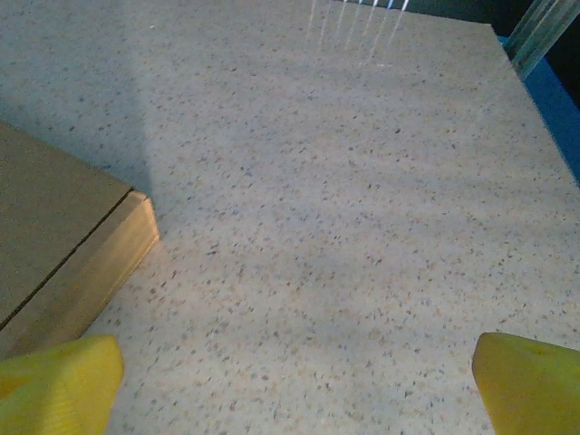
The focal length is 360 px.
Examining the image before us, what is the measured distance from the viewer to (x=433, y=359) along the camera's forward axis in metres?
0.215

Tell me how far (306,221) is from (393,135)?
0.415 feet

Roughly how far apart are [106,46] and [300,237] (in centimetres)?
25.3

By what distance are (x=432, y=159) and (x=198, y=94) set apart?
0.687 ft

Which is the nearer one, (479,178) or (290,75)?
(479,178)

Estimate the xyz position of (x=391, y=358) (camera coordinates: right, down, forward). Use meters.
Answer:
(0.060, 0.082, 0.211)

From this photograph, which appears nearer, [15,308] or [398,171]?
[15,308]

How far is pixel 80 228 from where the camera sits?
169 mm

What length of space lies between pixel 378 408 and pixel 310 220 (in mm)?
124

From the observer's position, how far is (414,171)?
11.63 inches

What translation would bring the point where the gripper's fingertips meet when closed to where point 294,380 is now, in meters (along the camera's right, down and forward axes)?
(0.001, 0.054, 0.103)

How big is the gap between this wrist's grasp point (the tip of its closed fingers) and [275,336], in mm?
120

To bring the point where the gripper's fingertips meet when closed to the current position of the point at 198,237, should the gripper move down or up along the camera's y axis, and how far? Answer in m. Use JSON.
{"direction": "up", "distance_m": 0.024}

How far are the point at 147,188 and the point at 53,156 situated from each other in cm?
6.6

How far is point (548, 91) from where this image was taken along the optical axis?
1.371 ft

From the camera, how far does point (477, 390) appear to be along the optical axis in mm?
209

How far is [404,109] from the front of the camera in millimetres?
336

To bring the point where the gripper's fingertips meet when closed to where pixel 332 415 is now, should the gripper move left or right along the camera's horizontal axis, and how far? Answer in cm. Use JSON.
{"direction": "right", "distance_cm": 2.1}

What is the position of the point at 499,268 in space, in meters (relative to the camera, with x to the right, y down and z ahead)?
(0.152, 0.035, 0.257)

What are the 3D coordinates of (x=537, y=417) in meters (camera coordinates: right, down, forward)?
(0.050, 0.040, 0.071)

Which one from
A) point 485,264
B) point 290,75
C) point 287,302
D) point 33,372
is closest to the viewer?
point 33,372

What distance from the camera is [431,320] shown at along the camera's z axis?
228mm

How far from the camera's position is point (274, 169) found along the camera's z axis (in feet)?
0.897

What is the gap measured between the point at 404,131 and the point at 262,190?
5.86 inches

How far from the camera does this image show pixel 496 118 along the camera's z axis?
1.153 ft

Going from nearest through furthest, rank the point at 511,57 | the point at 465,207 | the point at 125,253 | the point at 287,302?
the point at 125,253 → the point at 287,302 → the point at 465,207 → the point at 511,57
